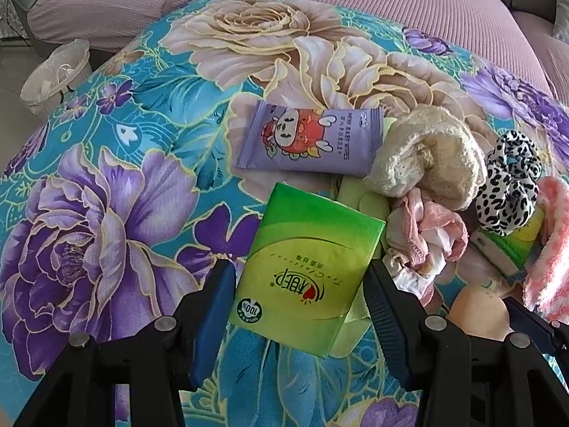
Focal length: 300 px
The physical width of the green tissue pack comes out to 4.6cm.
